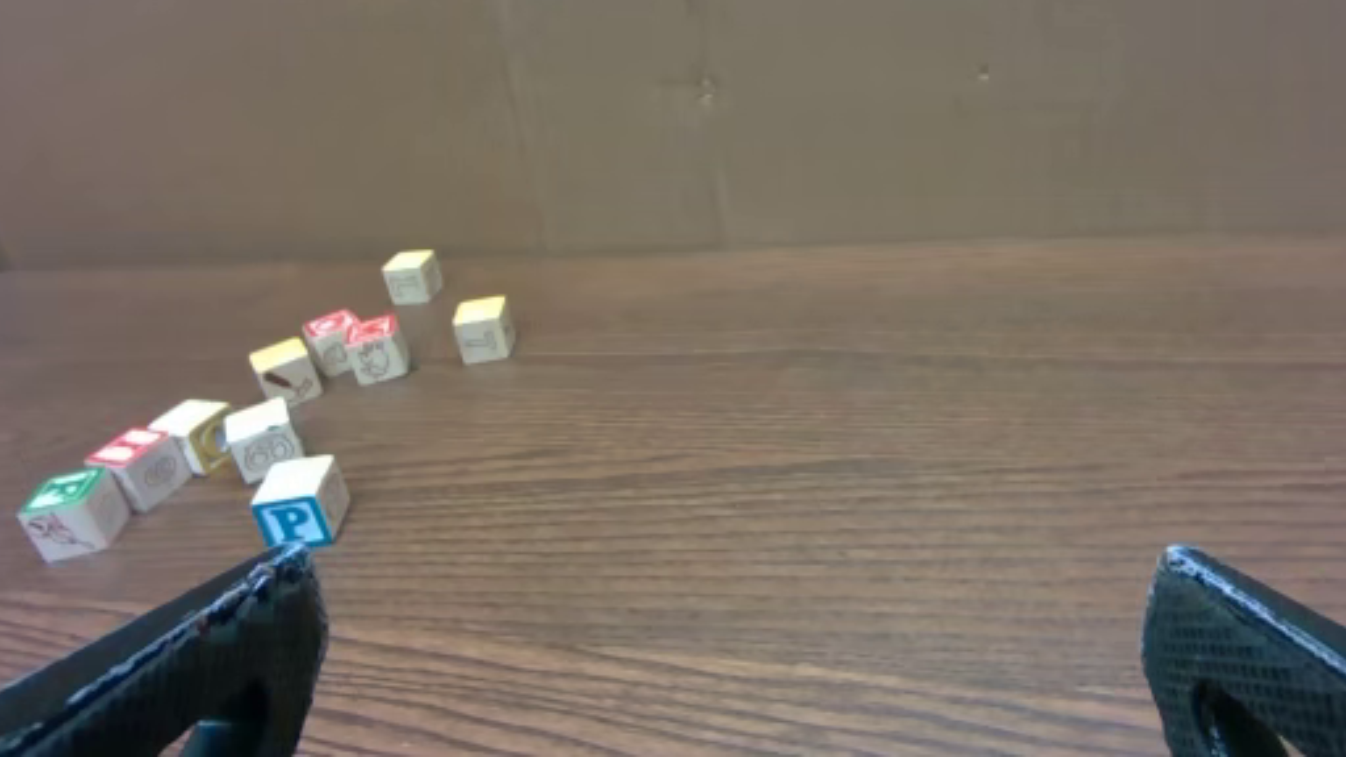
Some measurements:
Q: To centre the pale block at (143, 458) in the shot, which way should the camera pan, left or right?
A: left
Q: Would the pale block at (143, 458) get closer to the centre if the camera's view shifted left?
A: yes
